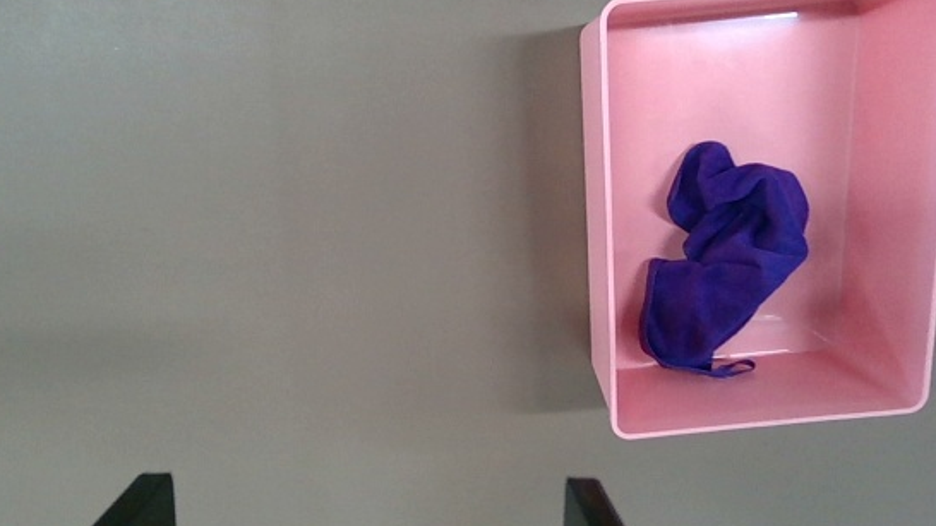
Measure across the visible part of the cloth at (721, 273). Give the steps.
Physical size ≈ 17.9 cm
Edge pixels: (689, 370), (757, 165)
Size in pixels = √((757 − 689)² + (370 − 165)²) = 216 px
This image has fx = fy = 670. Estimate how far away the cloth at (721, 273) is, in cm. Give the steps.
Distance from the camera = focal length × physical size / size in pixels = 670 × 17.9 / 216 = 55.5 cm
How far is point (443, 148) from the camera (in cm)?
55.2
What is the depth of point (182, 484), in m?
0.64
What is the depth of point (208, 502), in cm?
64.1
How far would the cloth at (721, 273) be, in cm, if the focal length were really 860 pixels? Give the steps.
Distance from the camera = focal length × physical size / size in pixels = 860 × 17.9 / 216 = 71.3 cm
